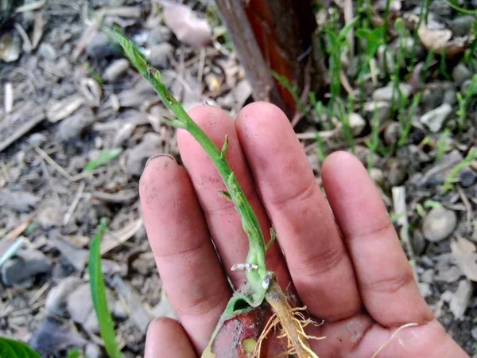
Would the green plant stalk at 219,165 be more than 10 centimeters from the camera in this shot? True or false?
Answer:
True.
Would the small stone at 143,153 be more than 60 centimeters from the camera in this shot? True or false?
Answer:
False.
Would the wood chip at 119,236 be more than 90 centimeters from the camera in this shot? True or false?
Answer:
False.
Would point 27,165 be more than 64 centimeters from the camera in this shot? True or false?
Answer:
False.
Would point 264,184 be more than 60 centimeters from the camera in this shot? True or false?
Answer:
False.
